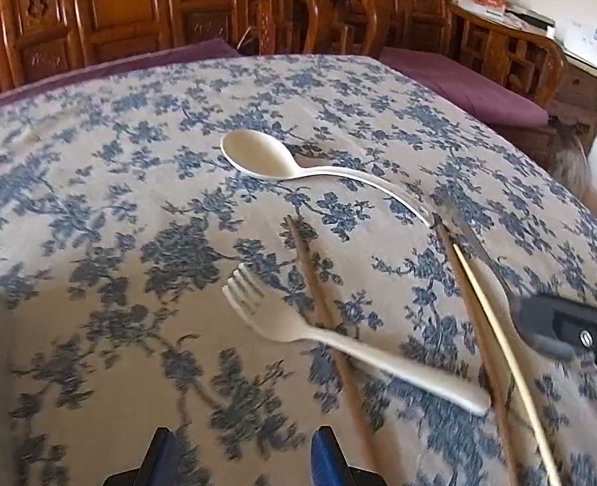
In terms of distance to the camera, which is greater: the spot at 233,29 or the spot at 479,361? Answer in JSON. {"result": "spot at 233,29"}
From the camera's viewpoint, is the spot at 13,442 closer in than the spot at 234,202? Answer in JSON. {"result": true}
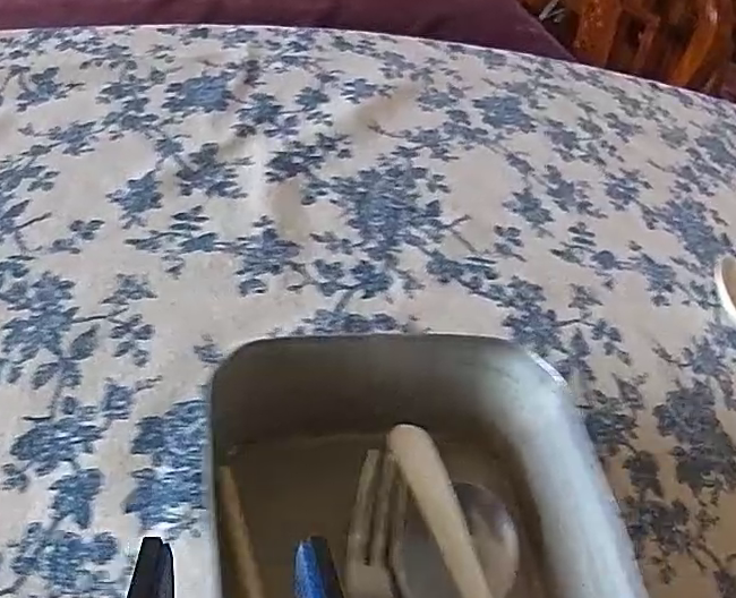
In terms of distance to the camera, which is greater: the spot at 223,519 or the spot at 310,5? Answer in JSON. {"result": "spot at 310,5"}
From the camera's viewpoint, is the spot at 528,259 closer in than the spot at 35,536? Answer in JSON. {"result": false}
